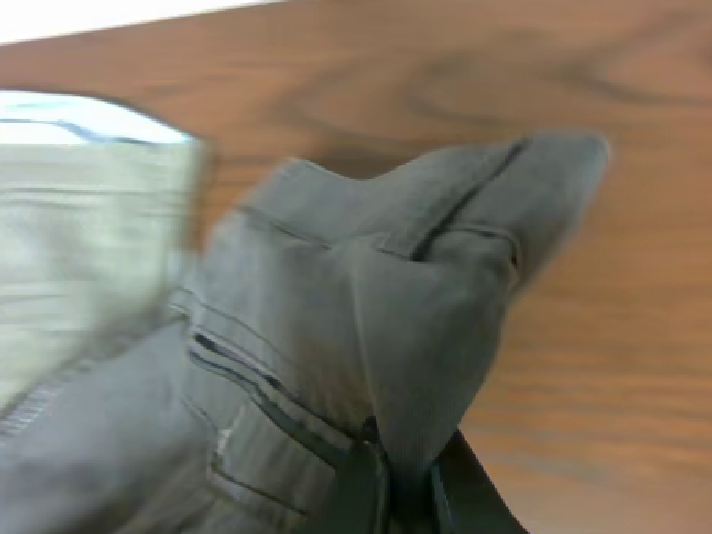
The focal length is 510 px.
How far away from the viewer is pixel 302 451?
0.935 ft

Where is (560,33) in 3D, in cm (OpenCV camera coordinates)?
(13.9, -16.0, 33.3)

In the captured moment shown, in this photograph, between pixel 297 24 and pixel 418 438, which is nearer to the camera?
pixel 418 438

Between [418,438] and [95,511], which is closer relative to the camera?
[418,438]

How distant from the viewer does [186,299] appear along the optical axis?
32.8 cm

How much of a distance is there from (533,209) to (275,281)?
160mm

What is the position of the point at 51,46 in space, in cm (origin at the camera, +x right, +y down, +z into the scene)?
(-23.8, -17.4, 42.5)

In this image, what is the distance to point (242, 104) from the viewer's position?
1.216 feet

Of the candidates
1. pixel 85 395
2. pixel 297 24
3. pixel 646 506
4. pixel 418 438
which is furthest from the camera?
pixel 297 24

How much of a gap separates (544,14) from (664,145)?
0.124 m

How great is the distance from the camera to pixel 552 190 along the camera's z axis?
30.2 cm

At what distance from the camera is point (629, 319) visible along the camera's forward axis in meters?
0.274

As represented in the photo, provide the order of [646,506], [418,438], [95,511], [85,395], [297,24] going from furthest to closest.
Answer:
[297,24], [85,395], [95,511], [646,506], [418,438]

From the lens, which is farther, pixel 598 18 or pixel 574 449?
pixel 598 18

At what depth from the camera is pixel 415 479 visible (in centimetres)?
7.7

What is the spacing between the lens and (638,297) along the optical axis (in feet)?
0.905

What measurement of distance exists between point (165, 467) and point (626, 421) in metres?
0.257

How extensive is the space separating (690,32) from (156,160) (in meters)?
0.364

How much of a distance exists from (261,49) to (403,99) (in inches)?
4.60

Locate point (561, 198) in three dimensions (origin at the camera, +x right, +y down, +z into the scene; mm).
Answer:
(126, -42, 300)

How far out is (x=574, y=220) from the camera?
29.6cm

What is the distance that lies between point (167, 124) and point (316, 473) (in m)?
0.261

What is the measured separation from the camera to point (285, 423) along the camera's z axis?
290 mm
